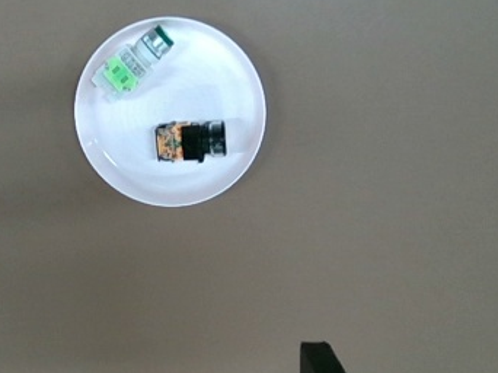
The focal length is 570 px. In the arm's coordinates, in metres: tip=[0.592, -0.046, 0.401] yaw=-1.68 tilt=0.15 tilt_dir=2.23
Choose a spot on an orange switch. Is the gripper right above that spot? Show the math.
Orange switch: at (191, 142)
Going straight down, the gripper lands at: (198, 123)
Error right in the picture ≈ -0.006 m
Error up in the picture ≈ -0.016 m
Picture right, in the arm's axes = (cos(yaw), sin(yaw)) = (cos(-1.68), sin(-1.68)) = (-0.109, -0.994)
Picture up, in the arm's axes = (-sin(yaw), cos(yaw)) = (0.994, -0.109)
Move = error right * picture right + error up * picture up = -0.006 * (-0.109, -0.994) + (-0.016) * (0.994, -0.109) = (-0.015, 0.008) m
Goal = tip + move = (0.592, -0.046) + (-0.015, 0.008) = (0.577, -0.038) m
Distance to move = sqrt((-0.015)^2 + 0.008^2) = 0.017 m
Lined up (within 0.02 m)? 0.017 < 0.02, so yes
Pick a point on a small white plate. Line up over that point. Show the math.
Small white plate: at (137, 171)
Going straight down, the gripper lands at: (198, 123)
Error right in the picture ≈ -0.063 m
Error up in the picture ≈ -0.052 m
Picture right, in the arm's axes = (cos(yaw), sin(yaw)) = (cos(-1.68), sin(-1.68)) = (-0.109, -0.994)
Picture up, in the arm's axes = (-sin(yaw), cos(yaw)) = (0.994, -0.109)
Move = error right * picture right + error up * picture up = -0.063 * (-0.109, -0.994) + (-0.052) * (0.994, -0.109) = (-0.045, 0.068) m
Goal = tip + move = (0.592, -0.046) + (-0.045, 0.068) = (0.547, 0.022) m
Distance to move = sqrt((-0.045)^2 + 0.068^2) = 0.082 m
Lined up before moving (within 0.02 m)? 0.082 >= 0.02, so no
